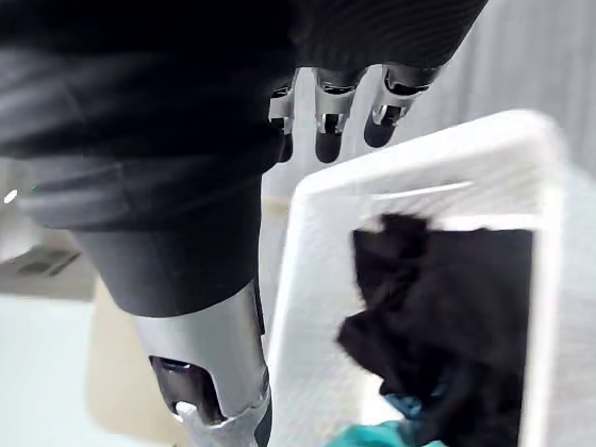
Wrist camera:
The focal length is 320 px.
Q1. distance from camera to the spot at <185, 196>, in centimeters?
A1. ~4.9 cm.

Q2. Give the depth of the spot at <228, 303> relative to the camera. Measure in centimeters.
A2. ~6.5 cm.

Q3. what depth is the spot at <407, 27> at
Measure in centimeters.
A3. ~7.0 cm.

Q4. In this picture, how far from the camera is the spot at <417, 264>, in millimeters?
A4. ~337 mm.

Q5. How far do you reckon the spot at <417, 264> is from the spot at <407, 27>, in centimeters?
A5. ~29.7 cm.

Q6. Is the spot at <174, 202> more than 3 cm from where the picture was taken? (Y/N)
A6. Y.

